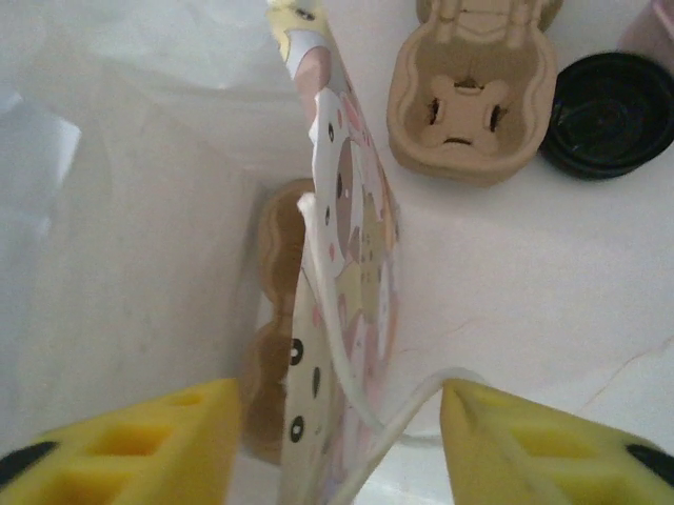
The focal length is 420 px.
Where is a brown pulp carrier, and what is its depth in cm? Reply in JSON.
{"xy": [471, 89], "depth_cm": 31.3}
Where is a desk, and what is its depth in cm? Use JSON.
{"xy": [548, 274], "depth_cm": 32.7}
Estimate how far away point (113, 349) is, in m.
0.201
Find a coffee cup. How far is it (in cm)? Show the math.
Pixel: (611, 114)
Endpoints: (606, 53), (606, 179)
Apparent size = 179 - 53 = 126 px
Actual size ~ 9.1 cm
Distance = focal length * actual size / apparent size = 420 * 9.1 / 126 = 30.3 cm
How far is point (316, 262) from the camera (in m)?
0.090
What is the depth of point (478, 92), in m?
0.313
